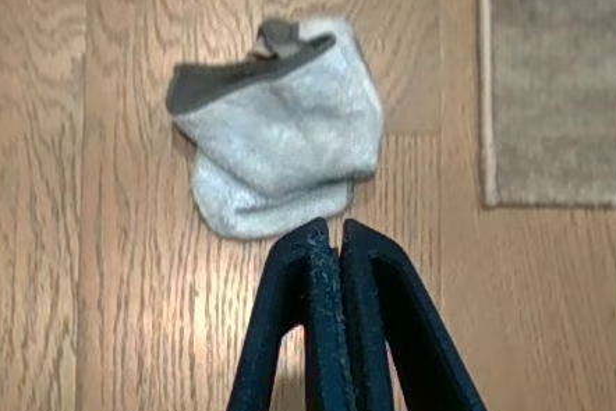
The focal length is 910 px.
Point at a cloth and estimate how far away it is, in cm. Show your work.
Pixel: (278, 117)
Edge pixels: (196, 155), (377, 89)
Apparent span = sqrt((377 - 196)**2 + (155 - 89)**2) = 193 px
Actual span ~ 12.8 cm
Distance = focal length * actual span / apparent span = 910 * 12.8 / 193 = 60.4 cm
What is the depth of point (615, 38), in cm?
63.5
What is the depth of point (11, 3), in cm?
65.2
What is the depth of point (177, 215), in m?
0.64
